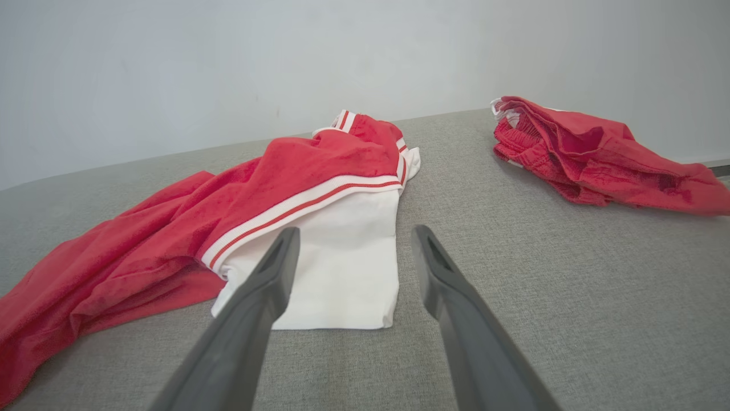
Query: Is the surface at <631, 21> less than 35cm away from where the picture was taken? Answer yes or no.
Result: no
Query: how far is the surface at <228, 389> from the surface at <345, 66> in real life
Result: 604mm
